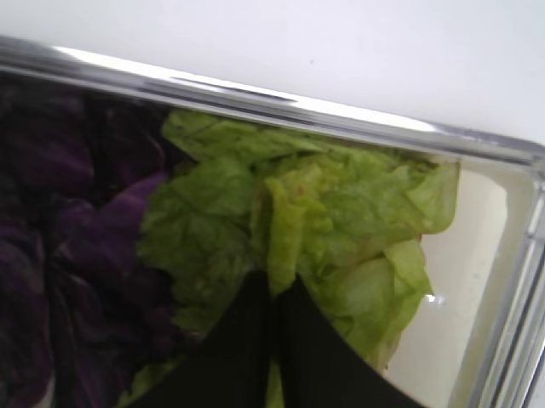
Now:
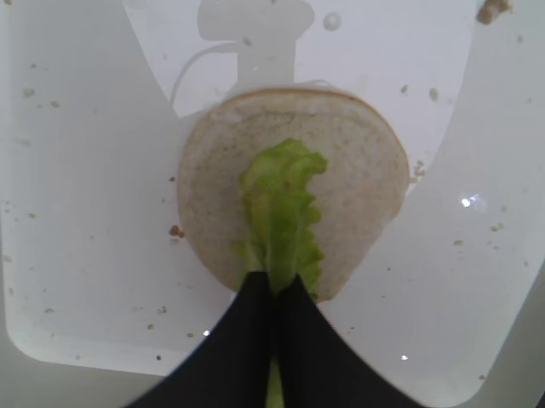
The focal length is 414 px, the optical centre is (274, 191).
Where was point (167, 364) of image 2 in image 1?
out of view
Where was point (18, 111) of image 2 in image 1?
out of view
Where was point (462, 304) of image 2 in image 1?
out of view
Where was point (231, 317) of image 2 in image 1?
on the gripper
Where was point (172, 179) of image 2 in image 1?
out of view
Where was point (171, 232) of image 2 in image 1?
out of view
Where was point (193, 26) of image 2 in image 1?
out of view
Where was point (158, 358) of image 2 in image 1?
out of view
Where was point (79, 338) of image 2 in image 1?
out of view
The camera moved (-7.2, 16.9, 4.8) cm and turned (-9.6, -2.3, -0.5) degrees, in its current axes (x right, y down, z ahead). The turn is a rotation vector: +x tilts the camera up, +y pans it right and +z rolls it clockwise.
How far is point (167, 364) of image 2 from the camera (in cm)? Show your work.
In image 1: out of view, so can't triangulate
Estimated depth: about 20.2 cm
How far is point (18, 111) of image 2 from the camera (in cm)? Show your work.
In image 1: out of view, so can't triangulate
Estimated depth: about 15.6 cm
